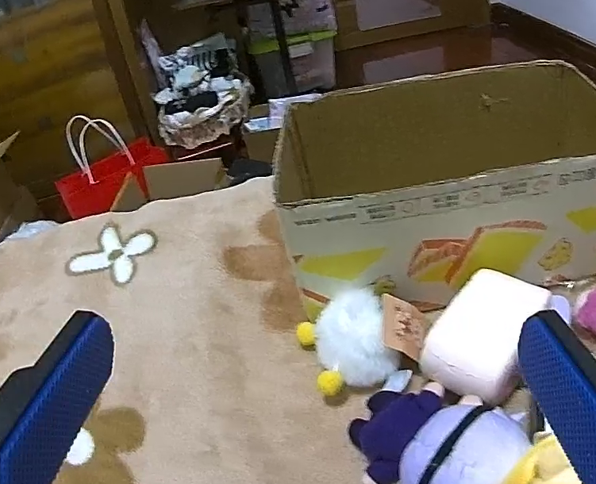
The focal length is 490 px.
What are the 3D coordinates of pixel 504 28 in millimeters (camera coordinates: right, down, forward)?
(947, -953, 1944)

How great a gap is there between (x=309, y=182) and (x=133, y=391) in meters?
0.227

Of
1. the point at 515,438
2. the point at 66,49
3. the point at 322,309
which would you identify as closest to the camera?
the point at 515,438

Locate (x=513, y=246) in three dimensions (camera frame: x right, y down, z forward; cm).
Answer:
(13.8, 0.6, 29.4)

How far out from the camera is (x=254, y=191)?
48.7 cm

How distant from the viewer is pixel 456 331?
0.258 metres

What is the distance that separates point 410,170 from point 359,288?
14.8 cm

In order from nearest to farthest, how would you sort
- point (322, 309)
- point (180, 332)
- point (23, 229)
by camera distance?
point (322, 309)
point (180, 332)
point (23, 229)

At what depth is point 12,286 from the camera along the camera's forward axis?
1.453 feet

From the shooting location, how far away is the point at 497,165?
41.2 cm

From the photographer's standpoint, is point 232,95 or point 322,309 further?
point 232,95

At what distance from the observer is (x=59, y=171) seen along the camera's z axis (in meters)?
1.439

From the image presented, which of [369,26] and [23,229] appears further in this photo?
[369,26]

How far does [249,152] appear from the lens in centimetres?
130.7

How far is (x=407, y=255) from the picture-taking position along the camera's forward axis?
11.76 inches

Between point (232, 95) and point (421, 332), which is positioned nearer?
point (421, 332)

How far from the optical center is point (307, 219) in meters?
0.280

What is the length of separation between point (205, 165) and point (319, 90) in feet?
2.883

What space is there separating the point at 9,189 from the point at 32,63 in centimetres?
41.1

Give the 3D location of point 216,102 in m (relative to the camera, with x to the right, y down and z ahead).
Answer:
(-0.222, -0.370, 1.268)

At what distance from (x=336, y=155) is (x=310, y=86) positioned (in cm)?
129.6

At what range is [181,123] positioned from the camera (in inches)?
48.84

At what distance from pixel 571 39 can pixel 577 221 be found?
169.2 centimetres
